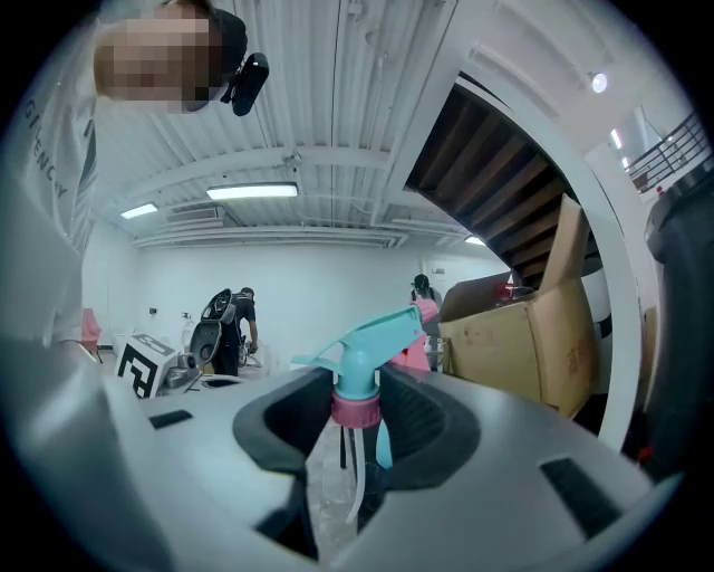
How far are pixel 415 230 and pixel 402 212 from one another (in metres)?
0.414

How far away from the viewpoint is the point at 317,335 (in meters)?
2.551

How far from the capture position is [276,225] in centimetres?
287.9

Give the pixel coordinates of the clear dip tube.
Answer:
[359, 474]

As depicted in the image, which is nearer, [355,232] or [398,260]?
[355,232]

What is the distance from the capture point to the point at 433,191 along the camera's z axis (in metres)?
1.845

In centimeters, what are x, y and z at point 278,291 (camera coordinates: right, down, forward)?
(-130.2, 9.9, 265.3)

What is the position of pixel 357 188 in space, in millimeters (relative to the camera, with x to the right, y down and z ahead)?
(12, -1327, 2123)

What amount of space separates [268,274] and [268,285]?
0.650ft

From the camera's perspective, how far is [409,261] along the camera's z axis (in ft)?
9.975

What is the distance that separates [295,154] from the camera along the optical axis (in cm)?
126.7

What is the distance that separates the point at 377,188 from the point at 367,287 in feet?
5.088

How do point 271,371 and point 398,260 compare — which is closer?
point 271,371

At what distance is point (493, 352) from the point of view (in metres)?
0.432

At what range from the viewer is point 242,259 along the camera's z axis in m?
2.692

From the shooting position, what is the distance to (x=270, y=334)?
2.475 metres

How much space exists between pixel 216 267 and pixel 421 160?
11.893 feet

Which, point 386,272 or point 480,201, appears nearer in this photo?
point 480,201
